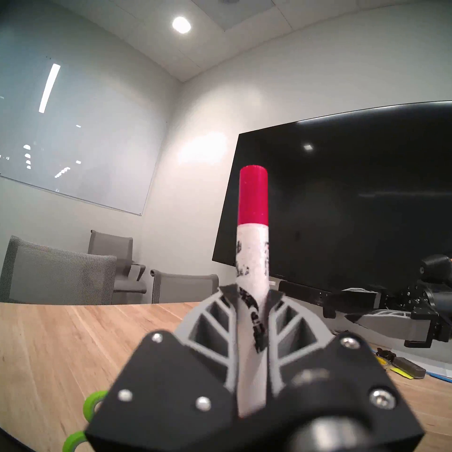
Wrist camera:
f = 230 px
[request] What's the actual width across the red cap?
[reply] It's about 1.5cm across.
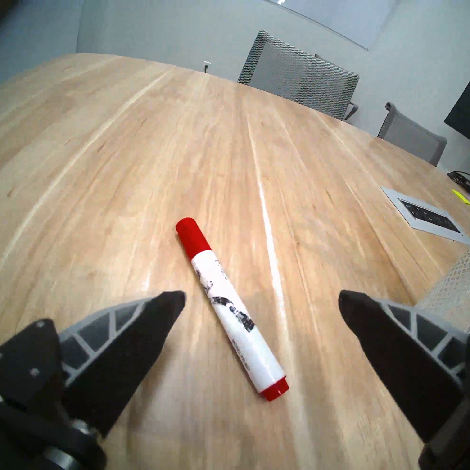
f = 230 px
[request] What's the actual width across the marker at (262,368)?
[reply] It's about 1.7cm across.
